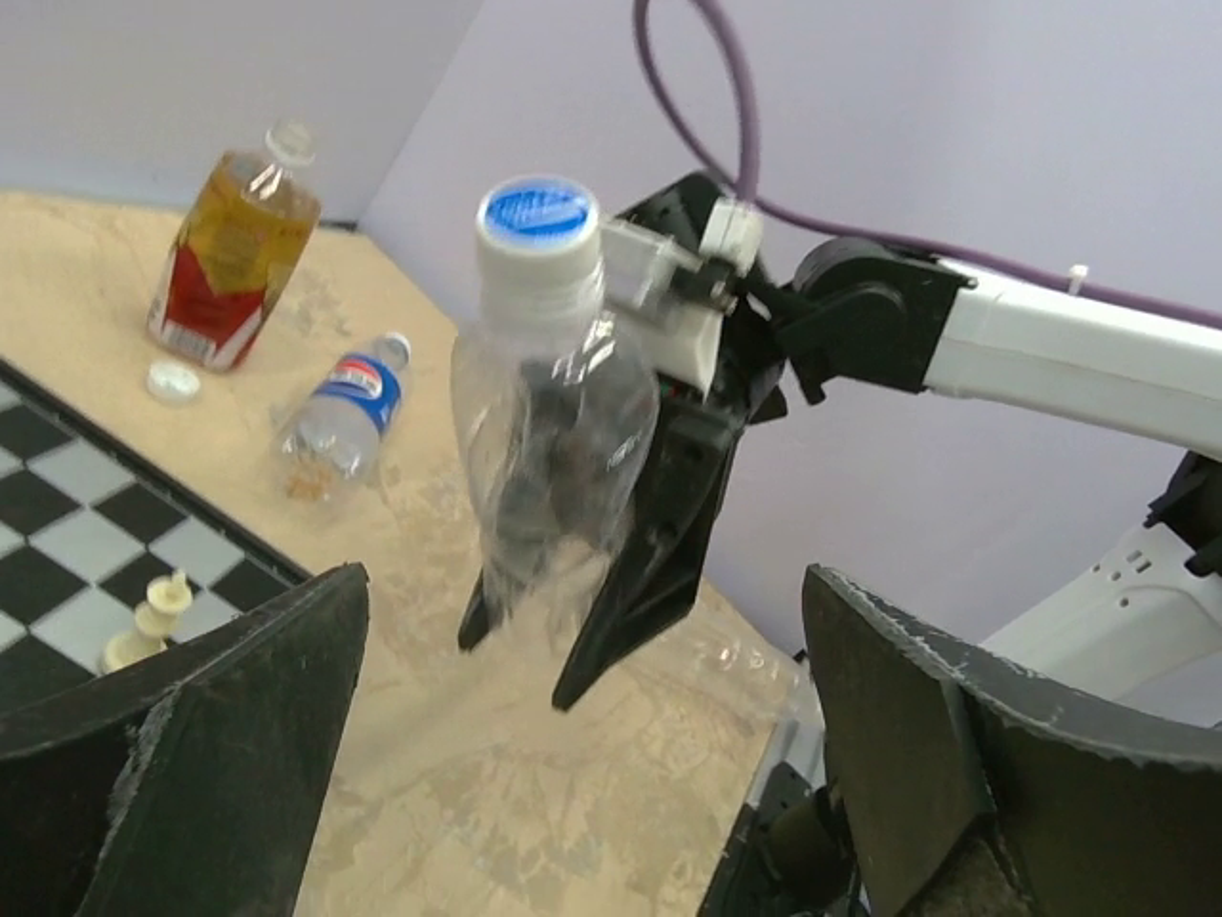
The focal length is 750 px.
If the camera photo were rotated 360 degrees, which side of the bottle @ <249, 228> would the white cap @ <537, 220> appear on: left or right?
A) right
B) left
A

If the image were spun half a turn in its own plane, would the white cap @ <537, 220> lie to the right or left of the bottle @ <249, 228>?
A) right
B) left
B

